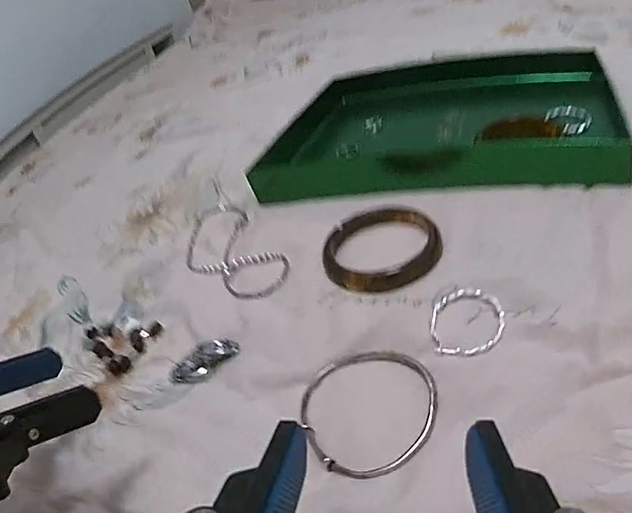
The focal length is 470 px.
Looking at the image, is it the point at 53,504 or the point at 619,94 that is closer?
the point at 53,504

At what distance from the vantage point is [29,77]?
5.147 ft

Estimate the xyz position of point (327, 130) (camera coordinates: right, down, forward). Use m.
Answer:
(0.010, -0.133, 0.479)

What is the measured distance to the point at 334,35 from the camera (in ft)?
2.818

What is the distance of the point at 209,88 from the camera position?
0.854 m

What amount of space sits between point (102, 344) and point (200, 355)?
0.103m

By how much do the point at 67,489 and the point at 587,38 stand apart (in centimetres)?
72.7

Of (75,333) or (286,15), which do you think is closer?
(75,333)

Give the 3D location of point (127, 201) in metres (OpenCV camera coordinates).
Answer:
(-0.233, -0.071, 0.535)

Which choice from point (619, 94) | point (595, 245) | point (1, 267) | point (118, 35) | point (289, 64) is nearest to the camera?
point (595, 245)

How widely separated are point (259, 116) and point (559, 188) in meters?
0.411

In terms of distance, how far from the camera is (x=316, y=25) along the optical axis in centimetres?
102.0

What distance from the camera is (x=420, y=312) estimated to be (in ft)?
0.796

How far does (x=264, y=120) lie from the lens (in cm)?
56.8

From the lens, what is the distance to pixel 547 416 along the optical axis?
0.555 ft

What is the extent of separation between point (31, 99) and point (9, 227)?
1.214 meters

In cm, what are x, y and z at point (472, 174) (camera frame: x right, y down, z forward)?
(10.5, -5.8, 30.2)

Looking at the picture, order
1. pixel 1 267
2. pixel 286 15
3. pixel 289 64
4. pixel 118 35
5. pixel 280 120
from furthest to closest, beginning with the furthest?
pixel 118 35 → pixel 286 15 → pixel 289 64 → pixel 1 267 → pixel 280 120

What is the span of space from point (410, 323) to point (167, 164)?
17.54 inches

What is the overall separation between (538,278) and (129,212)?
0.437m

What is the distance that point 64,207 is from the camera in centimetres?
65.1

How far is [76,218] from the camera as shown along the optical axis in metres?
0.580
